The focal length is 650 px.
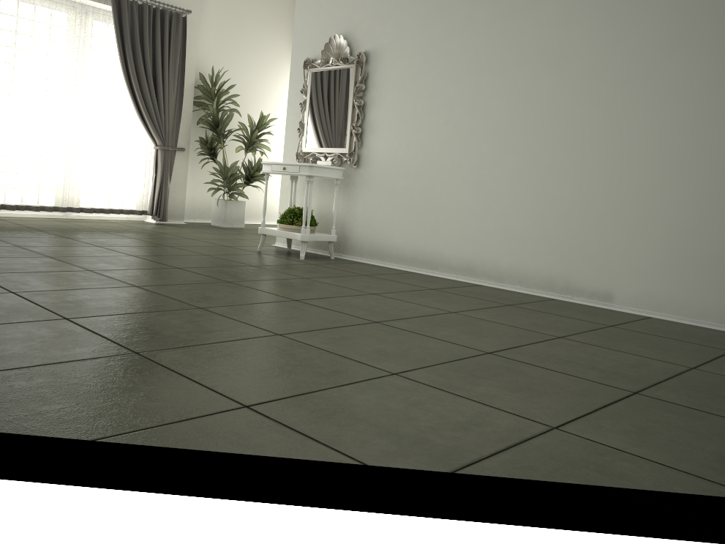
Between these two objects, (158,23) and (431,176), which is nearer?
(431,176)

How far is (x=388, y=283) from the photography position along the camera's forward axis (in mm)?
4418

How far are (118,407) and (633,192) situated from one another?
340 cm

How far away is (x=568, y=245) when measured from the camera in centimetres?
433

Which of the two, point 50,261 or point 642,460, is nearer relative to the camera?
point 642,460

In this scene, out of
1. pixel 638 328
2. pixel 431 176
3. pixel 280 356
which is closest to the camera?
pixel 280 356

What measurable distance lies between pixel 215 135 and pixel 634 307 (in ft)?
18.6

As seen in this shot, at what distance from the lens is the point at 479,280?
15.8ft

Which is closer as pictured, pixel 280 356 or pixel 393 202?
pixel 280 356

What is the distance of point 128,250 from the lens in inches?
196

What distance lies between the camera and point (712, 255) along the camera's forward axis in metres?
3.73

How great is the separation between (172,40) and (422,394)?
6.84 meters

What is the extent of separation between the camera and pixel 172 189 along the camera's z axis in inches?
321

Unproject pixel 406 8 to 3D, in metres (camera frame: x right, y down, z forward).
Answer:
(0.37, -2.19, 5.20)

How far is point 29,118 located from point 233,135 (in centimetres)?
263

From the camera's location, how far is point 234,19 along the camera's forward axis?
8750mm

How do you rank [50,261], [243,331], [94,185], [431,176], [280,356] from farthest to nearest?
1. [94,185]
2. [431,176]
3. [50,261]
4. [243,331]
5. [280,356]

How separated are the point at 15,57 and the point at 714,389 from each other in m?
6.99

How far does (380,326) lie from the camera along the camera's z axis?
2.99 metres

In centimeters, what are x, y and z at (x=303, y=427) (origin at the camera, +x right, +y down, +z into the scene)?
(-15, 39, 166)

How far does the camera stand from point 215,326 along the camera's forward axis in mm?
2694

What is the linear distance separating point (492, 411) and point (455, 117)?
340 cm

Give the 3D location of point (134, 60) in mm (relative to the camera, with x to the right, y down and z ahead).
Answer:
(-2661, -2456, 7317)
